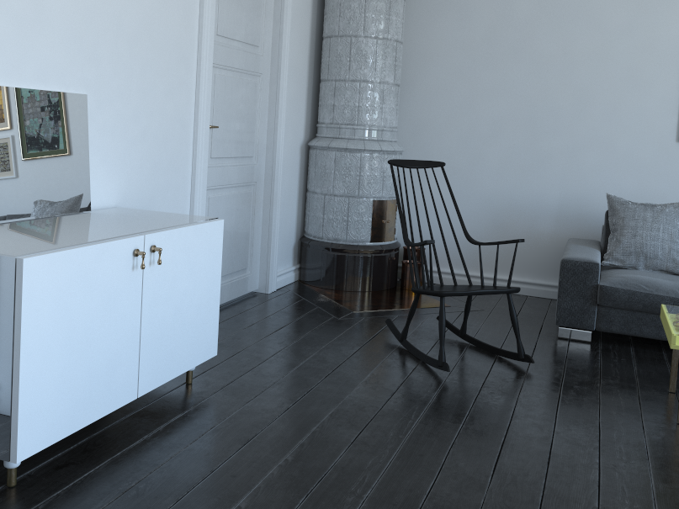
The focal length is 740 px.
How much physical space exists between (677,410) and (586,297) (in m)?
1.07

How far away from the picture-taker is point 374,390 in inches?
134

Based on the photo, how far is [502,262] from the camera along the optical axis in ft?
18.5

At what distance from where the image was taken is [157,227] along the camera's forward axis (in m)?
8.10

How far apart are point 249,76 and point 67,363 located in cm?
271

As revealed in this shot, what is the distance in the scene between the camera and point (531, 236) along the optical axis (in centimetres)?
555

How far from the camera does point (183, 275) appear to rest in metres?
3.00

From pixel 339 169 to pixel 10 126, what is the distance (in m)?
2.81

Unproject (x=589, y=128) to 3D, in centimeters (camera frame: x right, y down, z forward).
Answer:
(181, -91, 529)

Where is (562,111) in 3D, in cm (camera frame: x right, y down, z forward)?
(163, -104, 534)

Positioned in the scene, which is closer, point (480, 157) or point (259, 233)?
point (259, 233)

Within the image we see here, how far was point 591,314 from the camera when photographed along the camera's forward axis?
14.3 ft

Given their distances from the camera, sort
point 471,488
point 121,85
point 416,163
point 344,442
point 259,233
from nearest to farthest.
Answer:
point 471,488
point 344,442
point 121,85
point 416,163
point 259,233

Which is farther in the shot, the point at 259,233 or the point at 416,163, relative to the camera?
the point at 259,233

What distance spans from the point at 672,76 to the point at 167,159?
3.53m

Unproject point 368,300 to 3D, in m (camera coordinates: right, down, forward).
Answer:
(0.20, 0.31, 5.12)

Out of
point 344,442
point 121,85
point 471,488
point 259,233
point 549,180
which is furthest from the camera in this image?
point 549,180

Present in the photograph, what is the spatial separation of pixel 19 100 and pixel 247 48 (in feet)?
6.74

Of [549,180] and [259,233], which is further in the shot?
[549,180]

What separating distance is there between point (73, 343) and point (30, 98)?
1027 mm

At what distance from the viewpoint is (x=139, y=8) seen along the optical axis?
3390 millimetres

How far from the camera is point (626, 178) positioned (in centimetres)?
526

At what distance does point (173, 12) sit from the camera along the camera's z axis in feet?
12.0
